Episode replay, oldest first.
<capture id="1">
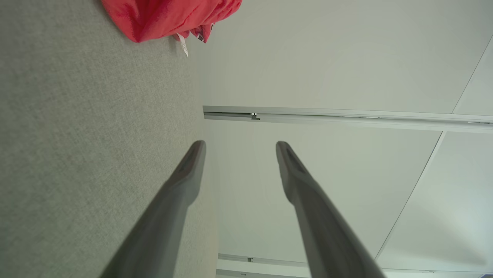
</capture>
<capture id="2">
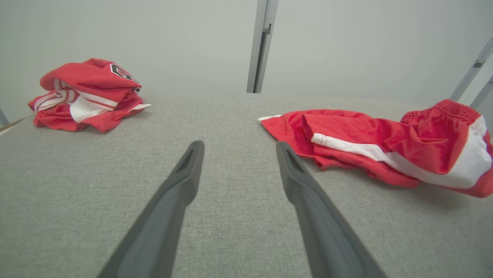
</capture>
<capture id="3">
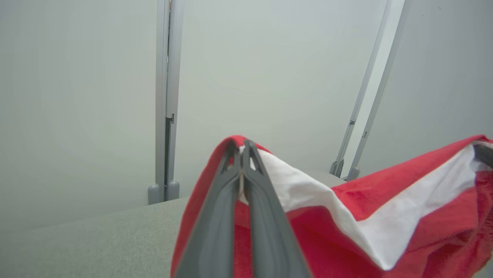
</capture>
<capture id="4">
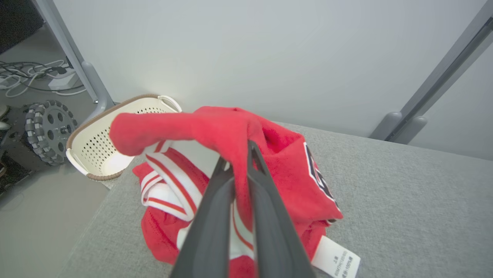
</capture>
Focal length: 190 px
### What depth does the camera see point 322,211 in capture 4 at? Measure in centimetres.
13.8

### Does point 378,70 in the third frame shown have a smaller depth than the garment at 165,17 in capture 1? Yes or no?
No

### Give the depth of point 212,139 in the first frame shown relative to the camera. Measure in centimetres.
84.9

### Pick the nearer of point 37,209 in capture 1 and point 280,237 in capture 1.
point 37,209 in capture 1

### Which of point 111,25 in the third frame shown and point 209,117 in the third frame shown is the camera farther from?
point 209,117 in the third frame shown

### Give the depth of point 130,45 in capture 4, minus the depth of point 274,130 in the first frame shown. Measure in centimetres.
-27.8

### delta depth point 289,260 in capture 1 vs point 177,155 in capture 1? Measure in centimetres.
96.5

